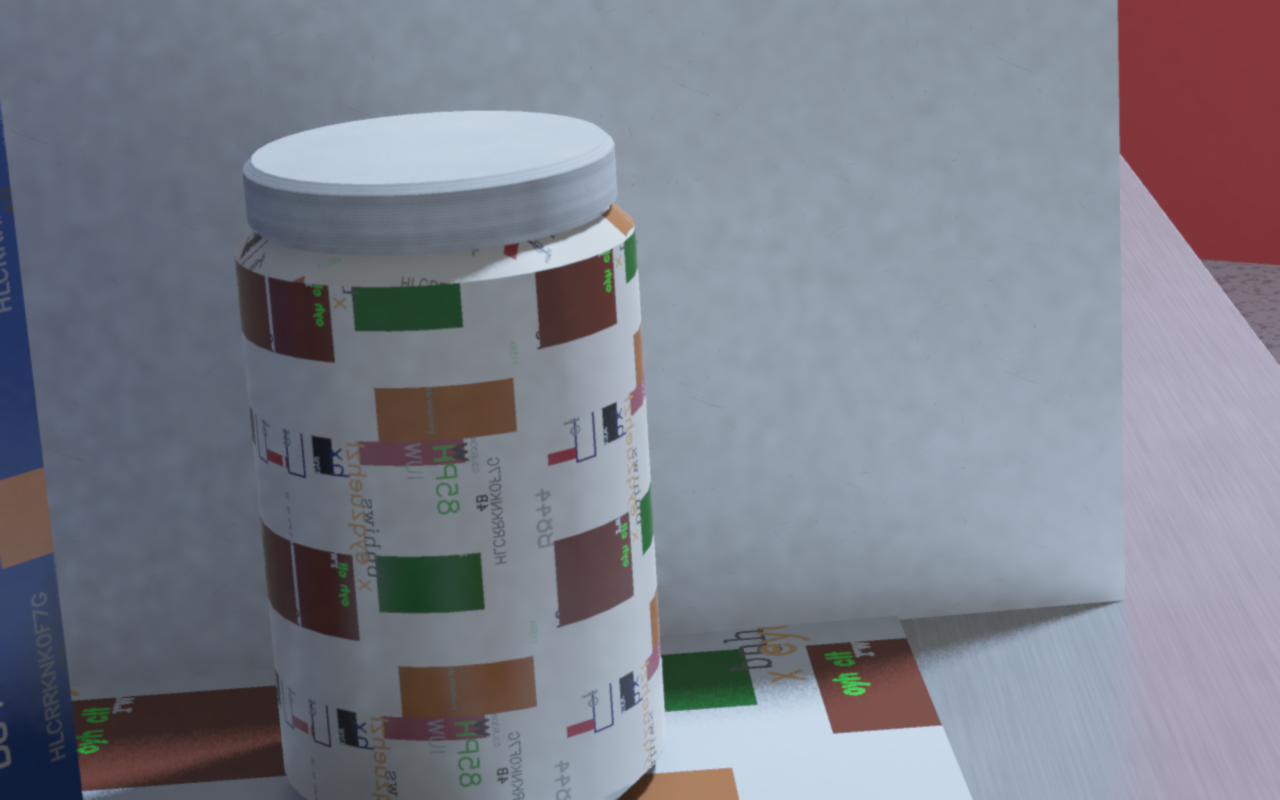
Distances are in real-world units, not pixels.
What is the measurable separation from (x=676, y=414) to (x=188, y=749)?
0.14 meters

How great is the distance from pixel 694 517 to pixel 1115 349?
0.11 metres

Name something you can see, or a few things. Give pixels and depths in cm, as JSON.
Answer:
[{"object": "jar", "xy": [452, 459], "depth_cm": 61.2}]

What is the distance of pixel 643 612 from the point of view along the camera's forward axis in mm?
651

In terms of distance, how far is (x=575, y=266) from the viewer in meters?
0.61

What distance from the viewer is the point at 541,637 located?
62.8cm

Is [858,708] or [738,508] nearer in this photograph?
[858,708]

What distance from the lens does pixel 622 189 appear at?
72.2 centimetres

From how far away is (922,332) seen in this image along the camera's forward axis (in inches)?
29.07

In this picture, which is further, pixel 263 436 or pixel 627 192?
pixel 627 192

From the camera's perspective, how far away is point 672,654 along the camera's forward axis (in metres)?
0.74

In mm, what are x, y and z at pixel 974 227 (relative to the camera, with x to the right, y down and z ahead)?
(82, -42, 732)

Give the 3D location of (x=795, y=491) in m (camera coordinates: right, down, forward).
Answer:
(0.039, 0.023, 0.747)

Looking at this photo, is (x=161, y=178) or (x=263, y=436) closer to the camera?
(x=263, y=436)

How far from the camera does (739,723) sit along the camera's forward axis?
0.70 meters

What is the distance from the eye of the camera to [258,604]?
0.74 meters

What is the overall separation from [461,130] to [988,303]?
156 mm

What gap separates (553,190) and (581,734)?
0.12m
